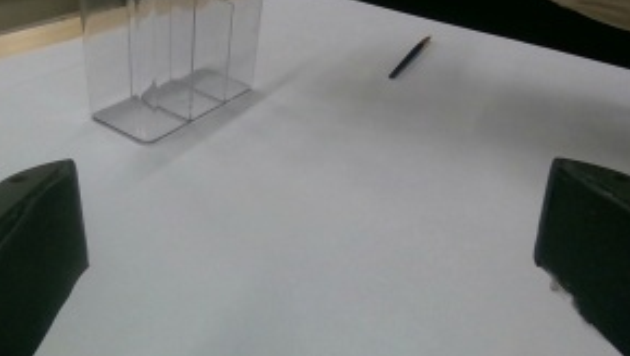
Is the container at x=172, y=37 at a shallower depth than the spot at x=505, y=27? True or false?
true
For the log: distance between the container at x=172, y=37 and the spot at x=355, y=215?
154 mm
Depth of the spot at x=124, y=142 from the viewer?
301 mm
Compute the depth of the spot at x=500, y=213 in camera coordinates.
308 mm
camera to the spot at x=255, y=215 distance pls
265 mm
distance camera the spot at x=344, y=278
239 mm
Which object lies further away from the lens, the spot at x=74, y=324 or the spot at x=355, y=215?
the spot at x=355, y=215
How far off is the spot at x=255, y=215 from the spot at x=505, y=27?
823 mm
